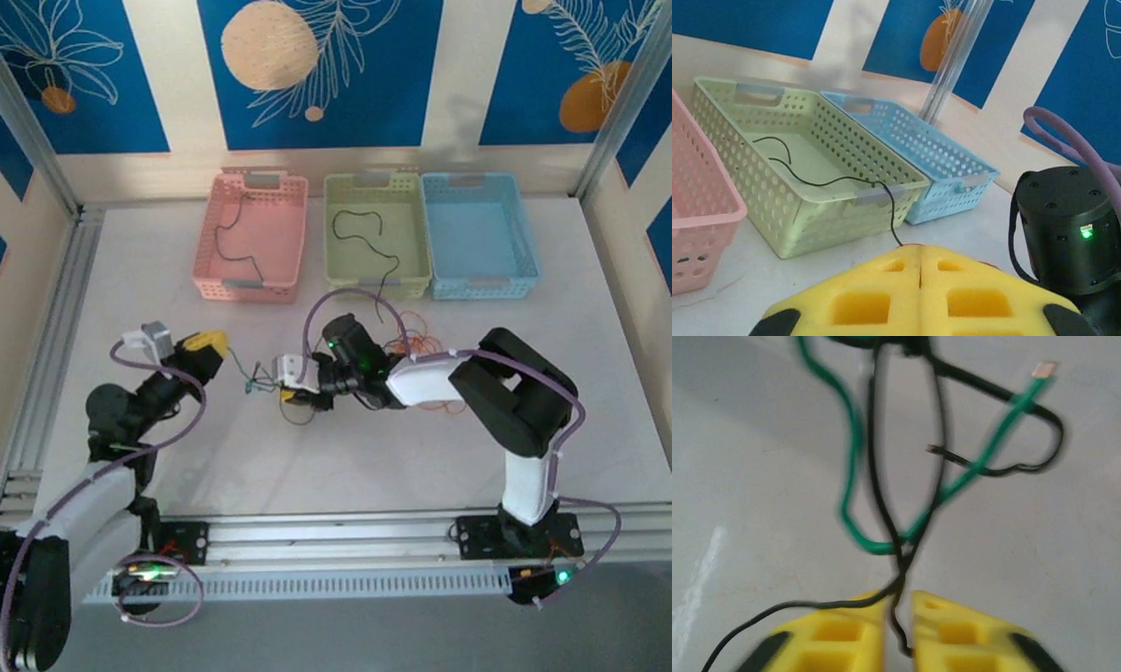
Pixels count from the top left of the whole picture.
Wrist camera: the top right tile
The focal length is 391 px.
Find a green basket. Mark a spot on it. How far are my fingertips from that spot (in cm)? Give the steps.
Where the fingertips would meet: pixel (922, 265), depth ~ 9.4 cm
Green basket: pixel (811, 215), depth ~ 38.3 cm
Ahead = object depth - fingertip depth = 38.3 - 9.4 = 28.9 cm
Right of the fingertips ~ -10.4 cm
Down from the fingertips ~ 5.9 cm
Total distance = sqrt(ahead**2 + right**2 + down**2) = sqrt(28.9**2 + (-10.4)**2 + 5.9**2) = 31.3 cm
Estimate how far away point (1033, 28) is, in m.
0.879
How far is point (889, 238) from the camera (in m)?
0.508
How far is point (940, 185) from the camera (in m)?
0.542
